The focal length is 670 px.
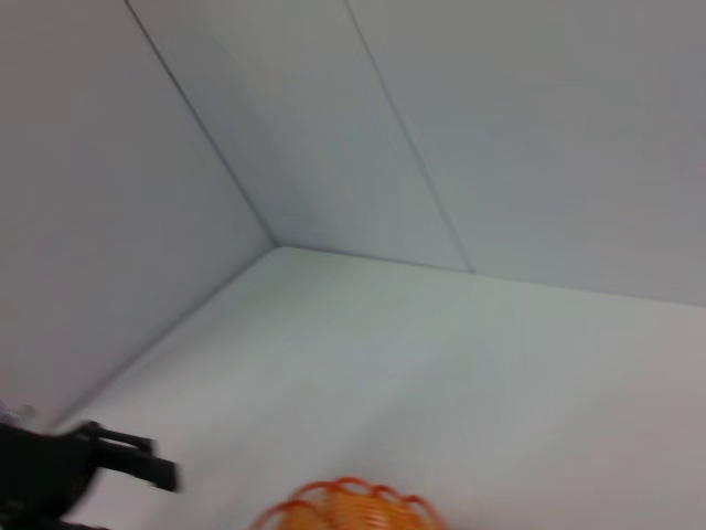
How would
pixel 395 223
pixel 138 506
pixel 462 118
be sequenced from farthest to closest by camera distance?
pixel 395 223 → pixel 138 506 → pixel 462 118

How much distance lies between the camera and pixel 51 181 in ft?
2.56

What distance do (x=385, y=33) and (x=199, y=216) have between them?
18.05 inches

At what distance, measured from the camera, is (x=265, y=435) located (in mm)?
582

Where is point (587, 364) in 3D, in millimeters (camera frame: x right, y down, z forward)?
(157, 68, 465)

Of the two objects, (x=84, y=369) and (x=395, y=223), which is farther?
(x=84, y=369)

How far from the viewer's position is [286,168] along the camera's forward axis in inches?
30.35

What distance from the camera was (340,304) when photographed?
2.337ft

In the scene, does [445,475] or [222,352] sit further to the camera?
[222,352]

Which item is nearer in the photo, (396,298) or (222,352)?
(396,298)

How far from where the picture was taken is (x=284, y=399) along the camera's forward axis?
0.61m

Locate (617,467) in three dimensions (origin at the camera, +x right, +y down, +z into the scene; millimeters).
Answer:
(147, 115, 387)

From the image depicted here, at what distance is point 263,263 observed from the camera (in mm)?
919

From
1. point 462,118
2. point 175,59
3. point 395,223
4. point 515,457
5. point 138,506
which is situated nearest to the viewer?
point 515,457

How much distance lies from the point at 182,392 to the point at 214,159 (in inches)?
12.74

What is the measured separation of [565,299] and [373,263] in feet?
0.87

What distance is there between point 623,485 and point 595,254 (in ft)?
0.59

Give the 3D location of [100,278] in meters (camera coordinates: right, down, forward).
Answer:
(-0.316, 0.015, 0.820)

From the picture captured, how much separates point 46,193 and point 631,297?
637mm

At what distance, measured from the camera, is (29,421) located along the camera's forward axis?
0.79 m

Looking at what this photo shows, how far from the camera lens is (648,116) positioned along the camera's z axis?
1.285ft

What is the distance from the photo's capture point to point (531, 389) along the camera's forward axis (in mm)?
472

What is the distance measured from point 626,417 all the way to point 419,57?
11.23 inches
